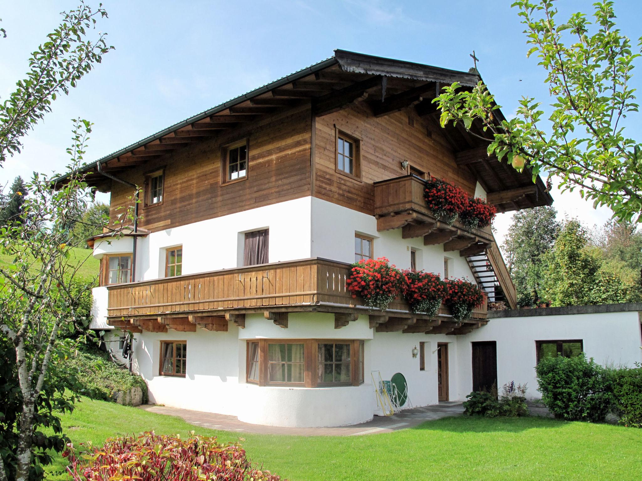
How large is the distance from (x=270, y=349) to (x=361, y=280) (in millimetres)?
3059

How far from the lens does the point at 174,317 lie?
15148mm

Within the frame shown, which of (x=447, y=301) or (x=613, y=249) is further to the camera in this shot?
(x=613, y=249)

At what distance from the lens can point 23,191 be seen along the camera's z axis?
622 cm

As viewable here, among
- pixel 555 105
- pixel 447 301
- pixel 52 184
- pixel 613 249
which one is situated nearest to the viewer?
pixel 555 105

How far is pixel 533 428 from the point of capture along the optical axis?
12.1 metres

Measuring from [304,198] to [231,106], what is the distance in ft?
10.1

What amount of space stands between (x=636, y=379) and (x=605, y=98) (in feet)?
34.3

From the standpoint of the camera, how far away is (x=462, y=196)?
16.1 meters

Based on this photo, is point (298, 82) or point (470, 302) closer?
point (298, 82)

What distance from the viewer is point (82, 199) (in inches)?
203

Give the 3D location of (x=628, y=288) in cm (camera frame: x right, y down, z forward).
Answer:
(1412, 221, 2497)

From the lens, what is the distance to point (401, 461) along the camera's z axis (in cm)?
892

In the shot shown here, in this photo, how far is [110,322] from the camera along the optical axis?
678 inches

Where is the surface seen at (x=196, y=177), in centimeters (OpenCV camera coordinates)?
(-374, -191, 1633)

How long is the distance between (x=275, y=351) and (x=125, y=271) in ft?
25.0

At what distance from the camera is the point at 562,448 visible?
9.92 metres

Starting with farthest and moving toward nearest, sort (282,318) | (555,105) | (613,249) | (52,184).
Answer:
(613,249) → (282,318) → (52,184) → (555,105)

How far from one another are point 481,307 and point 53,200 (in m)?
15.8

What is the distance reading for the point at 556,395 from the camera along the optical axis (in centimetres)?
1358

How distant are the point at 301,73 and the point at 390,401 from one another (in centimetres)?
914

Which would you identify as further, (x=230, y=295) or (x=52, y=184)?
(x=230, y=295)

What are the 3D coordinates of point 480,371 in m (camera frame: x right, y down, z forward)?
(5.56, 4.57, 18.94)
